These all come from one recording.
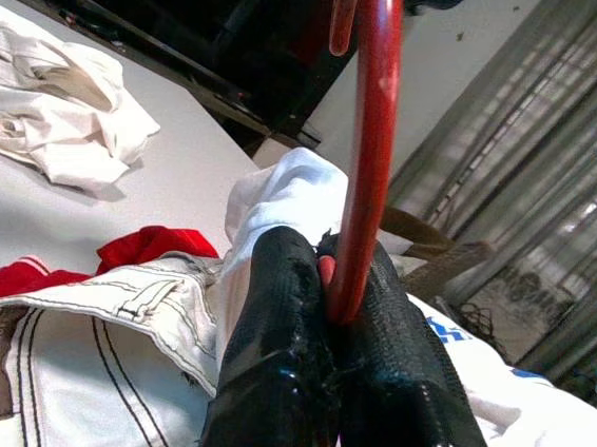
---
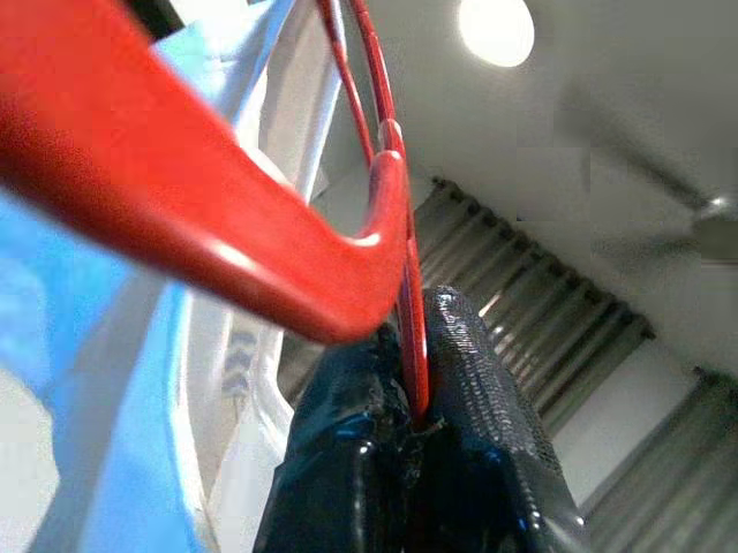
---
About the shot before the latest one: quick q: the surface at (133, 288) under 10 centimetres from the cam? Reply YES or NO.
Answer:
NO.
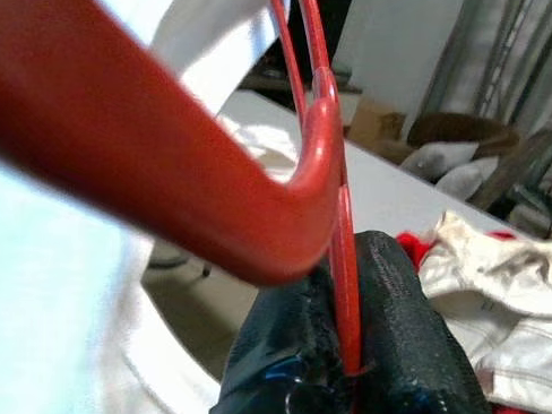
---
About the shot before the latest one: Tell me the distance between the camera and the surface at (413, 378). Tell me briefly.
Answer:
Around 6.7 centimetres.
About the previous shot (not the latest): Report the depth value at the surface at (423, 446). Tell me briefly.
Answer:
6.2 centimetres from the camera.
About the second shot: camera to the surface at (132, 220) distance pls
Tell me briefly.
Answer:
Around 5.1 centimetres.
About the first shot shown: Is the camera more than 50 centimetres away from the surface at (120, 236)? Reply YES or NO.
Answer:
NO.
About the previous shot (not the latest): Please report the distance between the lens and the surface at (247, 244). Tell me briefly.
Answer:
Somewhere near 5.5 centimetres.
